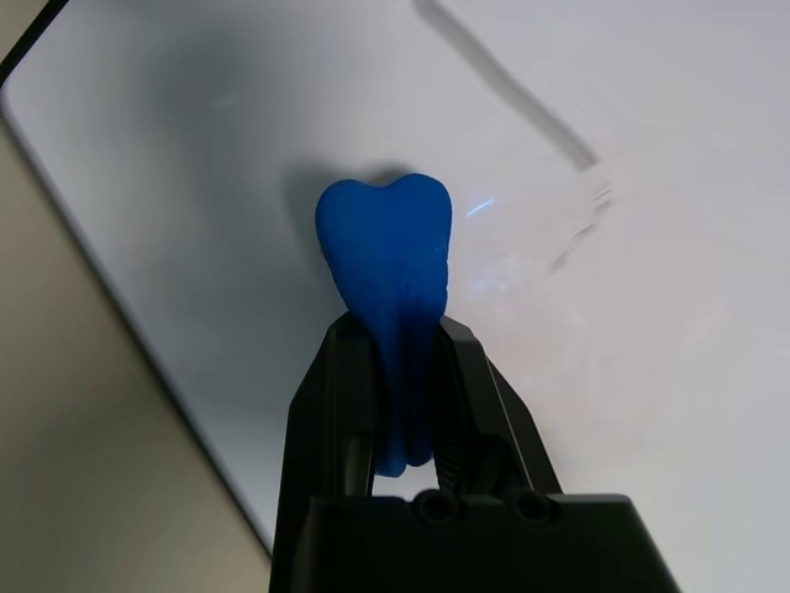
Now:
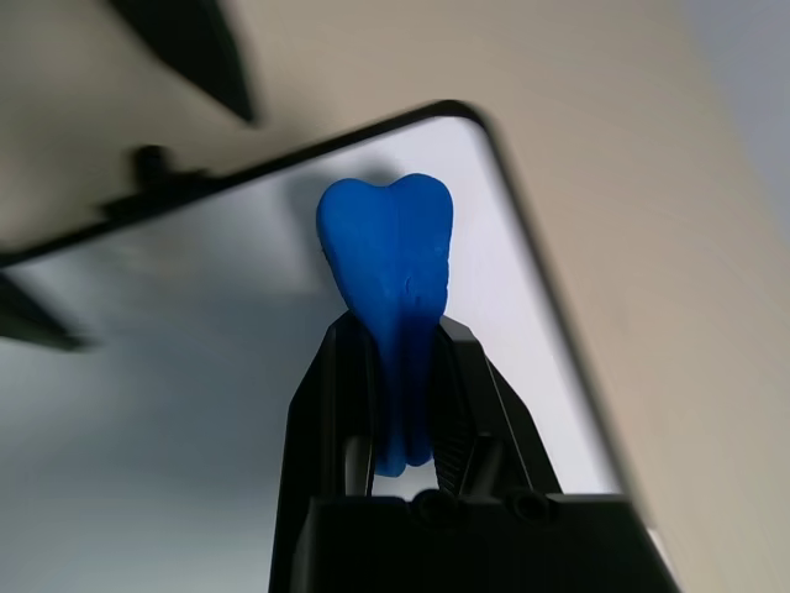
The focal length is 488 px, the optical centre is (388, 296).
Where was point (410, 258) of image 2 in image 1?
moved
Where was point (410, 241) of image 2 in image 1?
moved
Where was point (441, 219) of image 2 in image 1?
moved
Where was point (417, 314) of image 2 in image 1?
moved
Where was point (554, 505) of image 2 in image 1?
on the gripper
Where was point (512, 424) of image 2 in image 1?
on the gripper
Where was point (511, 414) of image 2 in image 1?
on the gripper
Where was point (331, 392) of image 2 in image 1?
on the gripper
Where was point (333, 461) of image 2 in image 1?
on the gripper
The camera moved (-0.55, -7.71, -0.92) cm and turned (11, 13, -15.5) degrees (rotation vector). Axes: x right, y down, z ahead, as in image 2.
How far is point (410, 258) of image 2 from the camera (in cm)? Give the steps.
Same point in image 1: it moved, so can't triangulate
Depth ≈ 12.6 cm
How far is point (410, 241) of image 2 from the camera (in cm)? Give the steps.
Same point in image 1: it moved, so can't triangulate
Depth ≈ 12.6 cm
